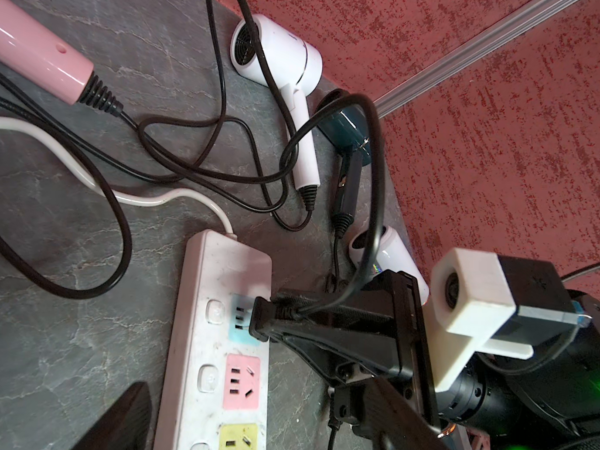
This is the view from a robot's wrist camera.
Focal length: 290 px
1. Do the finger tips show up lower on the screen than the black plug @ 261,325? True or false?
True.
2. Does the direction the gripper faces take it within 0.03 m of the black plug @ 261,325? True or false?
False.
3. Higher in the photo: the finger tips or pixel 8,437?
The finger tips.
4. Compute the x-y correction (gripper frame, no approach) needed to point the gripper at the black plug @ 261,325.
Right: 0.003 m / down: 0.061 m.
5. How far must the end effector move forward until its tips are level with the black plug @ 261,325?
0.092 m.
